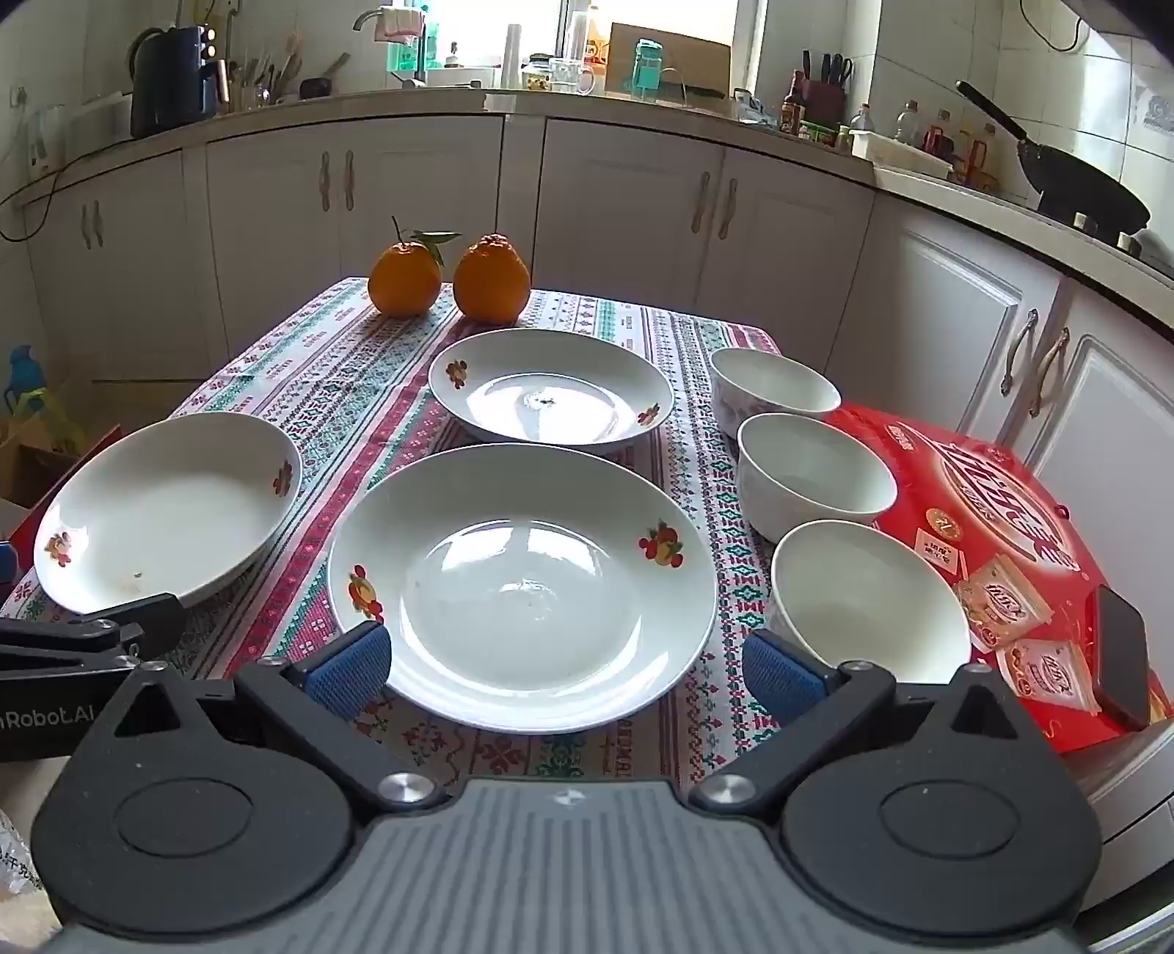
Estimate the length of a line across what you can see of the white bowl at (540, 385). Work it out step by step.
Actual size: about 17.9 cm
Opposite edges: (429, 374), (673, 403)
Size in the image = sqrt((673 - 429)^2 + (403 - 374)^2) = 246 px
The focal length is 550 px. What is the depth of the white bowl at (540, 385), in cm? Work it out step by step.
Distance from the camera = focal length * actual size / size in the image = 550 * 17.9 / 246 = 40.0 cm
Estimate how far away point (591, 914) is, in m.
0.039
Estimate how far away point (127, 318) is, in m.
1.139
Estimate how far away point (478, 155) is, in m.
0.967
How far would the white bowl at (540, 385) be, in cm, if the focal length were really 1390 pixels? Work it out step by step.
Distance from the camera = focal length * actual size / size in the image = 1390 * 17.9 / 246 = 101.1 cm
